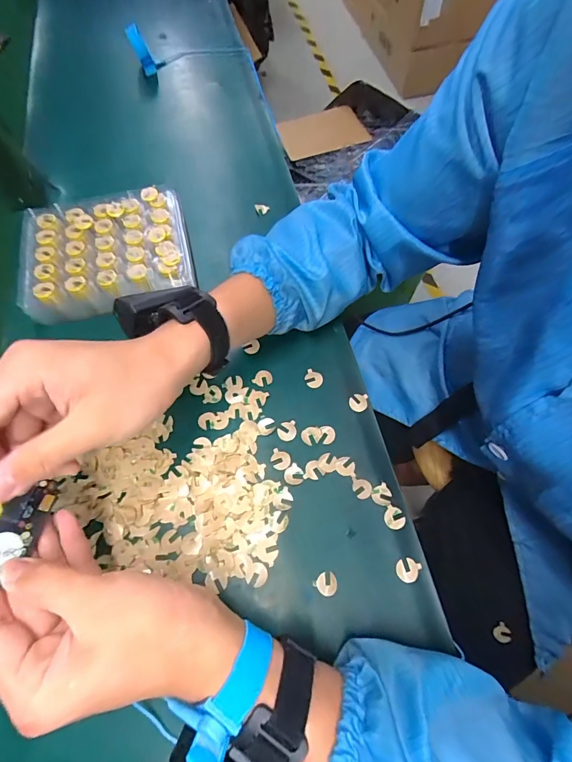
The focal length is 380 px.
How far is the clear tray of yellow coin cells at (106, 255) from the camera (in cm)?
42.3
